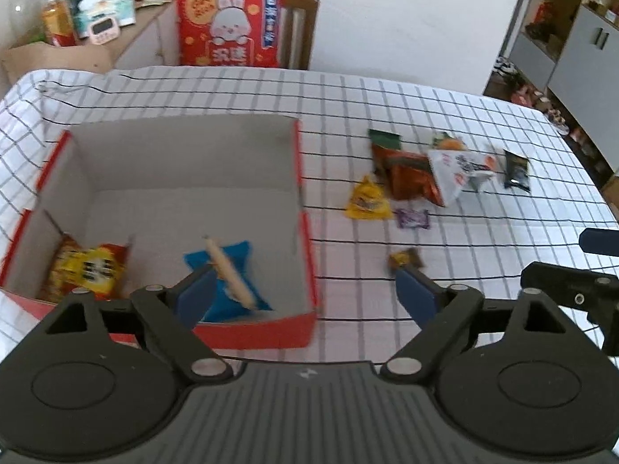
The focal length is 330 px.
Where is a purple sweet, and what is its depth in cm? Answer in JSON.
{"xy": [413, 218], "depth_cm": 39.2}
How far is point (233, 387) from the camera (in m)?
0.053
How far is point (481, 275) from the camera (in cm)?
35.2
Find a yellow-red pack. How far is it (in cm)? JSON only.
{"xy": [88, 266], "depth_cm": 26.3}
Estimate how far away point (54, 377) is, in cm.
4.4
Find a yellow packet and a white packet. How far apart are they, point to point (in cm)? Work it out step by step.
Yellow packet: at (366, 200), depth ≈ 38.3 cm
White packet: at (457, 169), depth ≈ 40.1 cm
Offset in the image plane ≈ 13.3 cm
Depth offset = 40.1 − 38.3 = 1.8 cm
Distance = √(offset in the image plane² + depth offset²) = √(13.3² + 1.8²) = 13.4 cm
